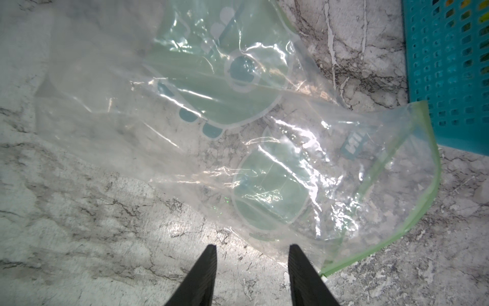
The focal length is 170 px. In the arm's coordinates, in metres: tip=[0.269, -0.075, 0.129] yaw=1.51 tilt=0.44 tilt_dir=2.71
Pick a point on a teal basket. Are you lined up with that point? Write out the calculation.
Teal basket: pixel (445, 26)
Where the gripper would land: (233, 192)
Error right in the image: about 0.239 m
Error up in the image: about 0.180 m
Image right, in the arm's axes = (cos(yaw), sin(yaw)) = (cos(1.51), sin(1.51)) = (0.061, 0.998)
Image up, in the arm's axes = (-sin(yaw), cos(yaw)) = (-0.998, 0.061)
Move = error right * image right + error up * image up = 0.239 * (0.061, 0.998) + 0.180 * (-0.998, 0.061) = (-0.165, 0.250) m
New position = tip + move = (0.269, -0.075) + (-0.165, 0.250) = (0.104, 0.175) m
Length of the move = sqrt((-0.165)^2 + 0.250^2) = 0.300 m
Lined up (within 0.02 m)? 0.300 >= 0.02, so no
